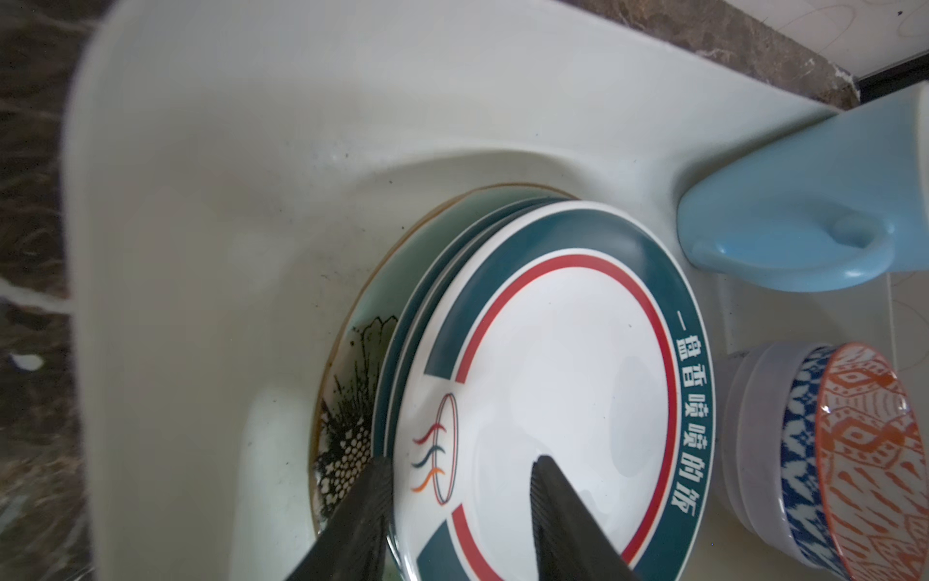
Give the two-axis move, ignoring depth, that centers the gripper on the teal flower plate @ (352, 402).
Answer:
37mm to the left; 3mm up
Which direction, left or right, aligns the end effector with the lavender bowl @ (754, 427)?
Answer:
right
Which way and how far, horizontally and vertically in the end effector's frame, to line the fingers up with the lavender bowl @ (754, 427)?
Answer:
156mm to the right; 50mm down
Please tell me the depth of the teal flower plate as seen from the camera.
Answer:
115mm
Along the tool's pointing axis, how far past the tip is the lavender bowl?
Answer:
60mm
